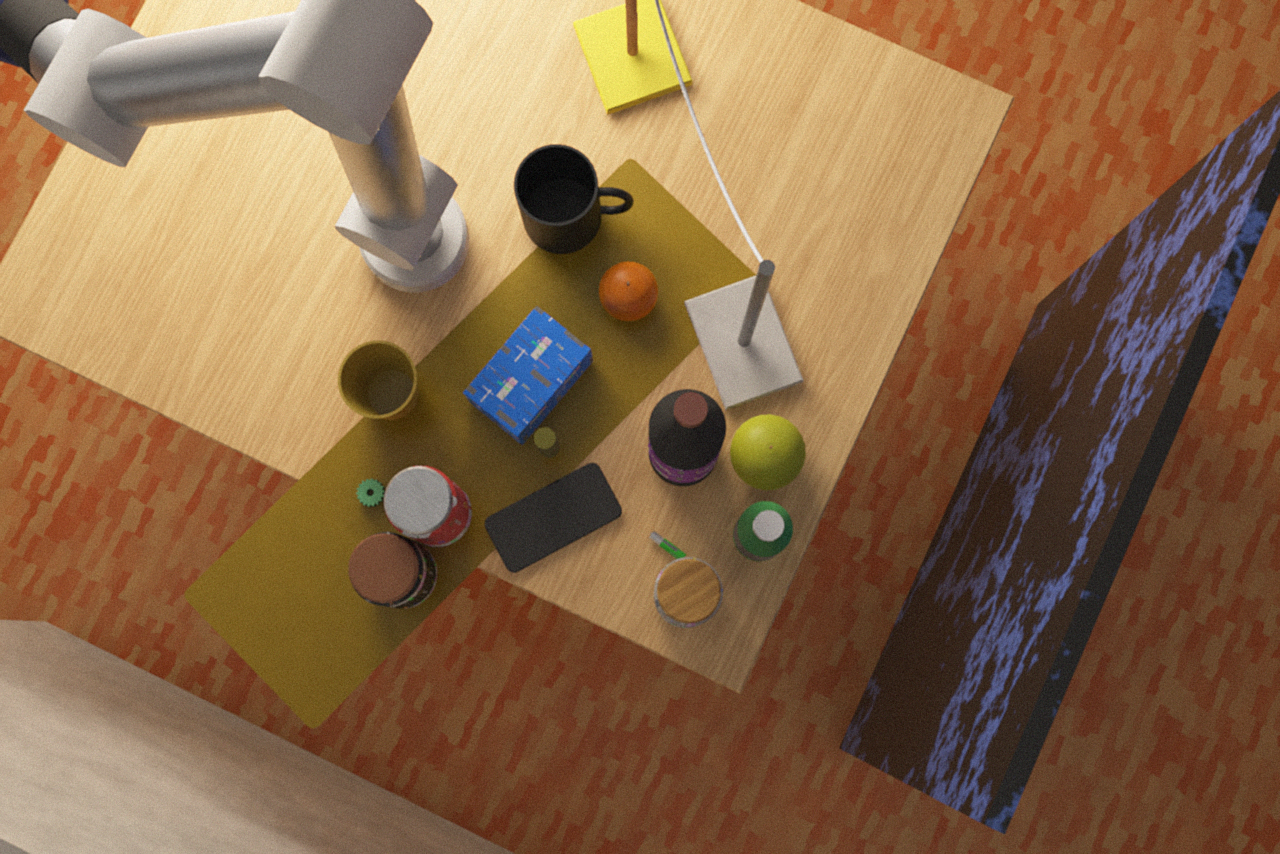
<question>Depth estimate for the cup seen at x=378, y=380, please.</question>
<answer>Approx. 1.65 m.</answer>
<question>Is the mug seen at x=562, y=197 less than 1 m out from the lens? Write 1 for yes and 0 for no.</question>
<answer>0</answer>
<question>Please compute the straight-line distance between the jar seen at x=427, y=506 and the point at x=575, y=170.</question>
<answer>Approx. 0.42 m.</answer>
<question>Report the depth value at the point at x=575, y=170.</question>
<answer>Approx. 1.64 m.</answer>
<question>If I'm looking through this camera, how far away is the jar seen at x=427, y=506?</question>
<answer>Approx. 1.48 m.</answer>
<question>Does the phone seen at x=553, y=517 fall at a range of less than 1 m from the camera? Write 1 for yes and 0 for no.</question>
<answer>0</answer>
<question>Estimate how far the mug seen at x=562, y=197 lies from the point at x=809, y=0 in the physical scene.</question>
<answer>Approx. 0.94 m.</answer>
